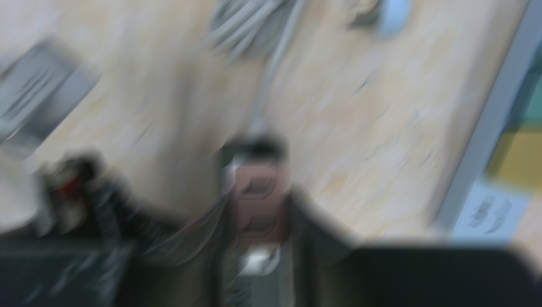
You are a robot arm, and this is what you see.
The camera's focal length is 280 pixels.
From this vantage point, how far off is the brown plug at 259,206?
0.127 m
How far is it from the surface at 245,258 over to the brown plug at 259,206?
0.098 m
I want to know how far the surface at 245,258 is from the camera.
0.207 m
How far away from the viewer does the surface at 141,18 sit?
0.225 m
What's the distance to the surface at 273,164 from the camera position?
0.132 m
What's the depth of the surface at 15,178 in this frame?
0.107 m
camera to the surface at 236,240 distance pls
0.127 m
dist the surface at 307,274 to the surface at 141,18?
0.243 m
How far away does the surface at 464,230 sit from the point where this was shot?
0.203 m
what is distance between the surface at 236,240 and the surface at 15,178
0.092 m
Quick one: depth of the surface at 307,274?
0.061 m
